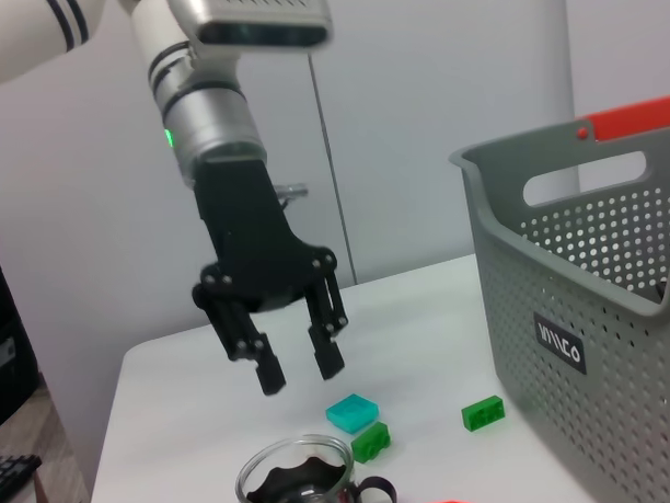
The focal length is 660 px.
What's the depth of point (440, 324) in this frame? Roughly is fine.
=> About 69 cm.
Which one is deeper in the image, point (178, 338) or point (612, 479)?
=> Probably point (178, 338).
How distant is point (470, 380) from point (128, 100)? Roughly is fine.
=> Around 49 cm, point to point.
